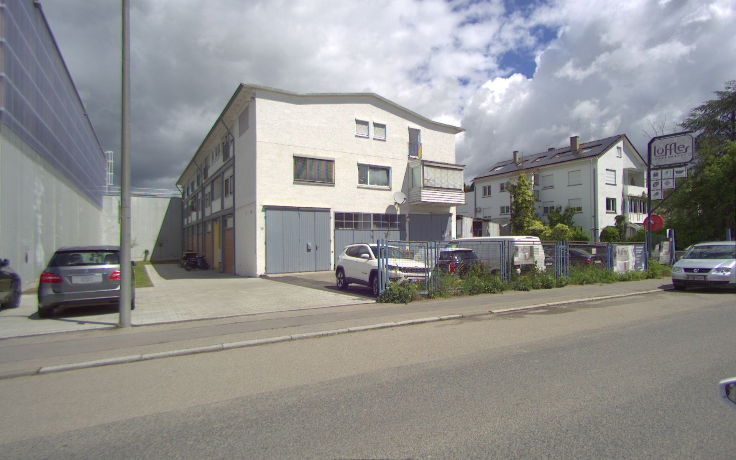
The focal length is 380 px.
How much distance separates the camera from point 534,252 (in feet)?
46.0

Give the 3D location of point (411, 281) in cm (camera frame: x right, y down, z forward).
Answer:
(112, 130, 1039)

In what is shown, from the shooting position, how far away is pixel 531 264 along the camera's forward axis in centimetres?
1352

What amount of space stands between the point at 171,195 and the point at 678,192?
177ft

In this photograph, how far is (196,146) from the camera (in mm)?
32191

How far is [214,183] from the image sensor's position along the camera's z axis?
31581mm

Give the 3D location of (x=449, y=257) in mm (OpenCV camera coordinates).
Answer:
(2301, 675, 10974)

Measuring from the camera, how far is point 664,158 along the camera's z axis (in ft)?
57.7

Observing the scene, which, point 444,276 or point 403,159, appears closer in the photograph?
point 444,276

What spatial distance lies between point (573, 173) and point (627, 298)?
32803mm

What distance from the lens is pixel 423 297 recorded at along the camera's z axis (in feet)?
32.5

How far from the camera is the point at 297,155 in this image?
21.2 metres

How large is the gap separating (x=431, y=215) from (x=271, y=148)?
1140cm

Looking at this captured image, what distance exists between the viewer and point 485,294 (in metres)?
10.4

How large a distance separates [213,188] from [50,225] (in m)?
11.9

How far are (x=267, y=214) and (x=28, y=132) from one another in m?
10.8

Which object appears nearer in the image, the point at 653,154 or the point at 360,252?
the point at 360,252

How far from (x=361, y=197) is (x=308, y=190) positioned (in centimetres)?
344

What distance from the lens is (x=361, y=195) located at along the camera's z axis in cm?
2290

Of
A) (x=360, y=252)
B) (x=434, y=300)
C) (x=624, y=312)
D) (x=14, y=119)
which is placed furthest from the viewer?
(x=14, y=119)

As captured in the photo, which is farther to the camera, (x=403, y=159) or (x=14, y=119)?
(x=403, y=159)

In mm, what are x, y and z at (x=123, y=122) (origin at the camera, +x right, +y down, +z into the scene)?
(-4455, -1908, 6788)

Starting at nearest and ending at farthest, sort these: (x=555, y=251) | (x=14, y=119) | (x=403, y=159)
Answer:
(x=555, y=251) < (x=14, y=119) < (x=403, y=159)
